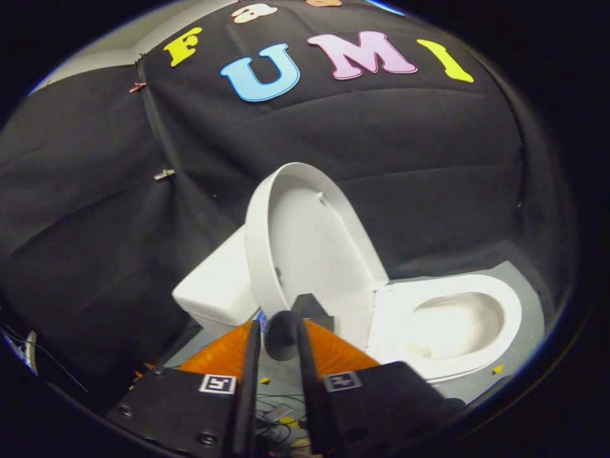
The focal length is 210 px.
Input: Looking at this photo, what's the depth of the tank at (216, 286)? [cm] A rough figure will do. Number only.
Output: 23
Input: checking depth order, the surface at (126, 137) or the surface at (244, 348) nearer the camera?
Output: surface at (244, 348)
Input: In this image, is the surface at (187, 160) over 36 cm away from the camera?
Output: yes
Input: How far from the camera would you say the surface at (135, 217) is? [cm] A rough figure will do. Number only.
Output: 73
